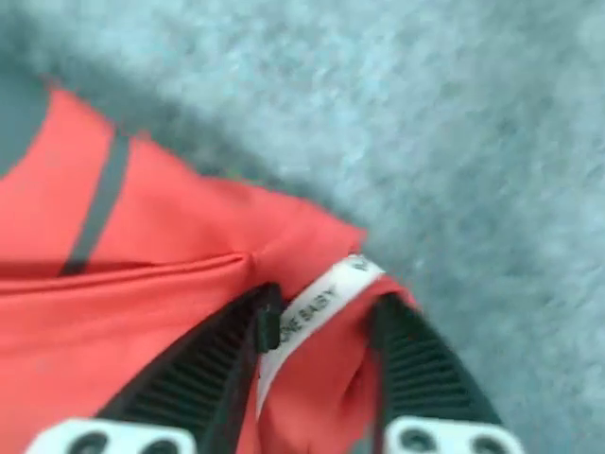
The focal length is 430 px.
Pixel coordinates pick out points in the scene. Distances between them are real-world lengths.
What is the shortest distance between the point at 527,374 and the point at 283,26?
0.13 m

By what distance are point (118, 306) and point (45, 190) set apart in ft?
0.11

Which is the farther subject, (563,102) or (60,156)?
(563,102)

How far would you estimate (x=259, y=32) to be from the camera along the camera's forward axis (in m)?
0.10

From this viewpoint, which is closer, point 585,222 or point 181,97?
point 181,97

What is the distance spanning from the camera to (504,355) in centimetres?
14.2

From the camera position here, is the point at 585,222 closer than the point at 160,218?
No

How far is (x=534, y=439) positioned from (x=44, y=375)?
6.35 inches

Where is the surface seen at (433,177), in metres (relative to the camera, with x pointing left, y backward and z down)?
(-0.035, -0.122, -0.014)

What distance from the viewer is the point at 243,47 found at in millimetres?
105

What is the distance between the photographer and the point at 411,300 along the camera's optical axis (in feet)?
0.42

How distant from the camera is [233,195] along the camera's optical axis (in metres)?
0.11

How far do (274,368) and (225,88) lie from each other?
77mm

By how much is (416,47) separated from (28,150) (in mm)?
99

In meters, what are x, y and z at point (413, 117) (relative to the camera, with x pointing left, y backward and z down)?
(-0.028, -0.117, -0.030)

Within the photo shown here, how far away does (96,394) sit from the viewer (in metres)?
0.12

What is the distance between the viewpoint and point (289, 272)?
0.390 feet

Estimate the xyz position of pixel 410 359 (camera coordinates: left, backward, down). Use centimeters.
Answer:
(-2.2, -9.5, 2.9)

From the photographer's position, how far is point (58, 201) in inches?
4.07

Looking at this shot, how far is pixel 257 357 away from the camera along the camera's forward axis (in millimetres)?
115

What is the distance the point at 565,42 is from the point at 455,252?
0.07 metres
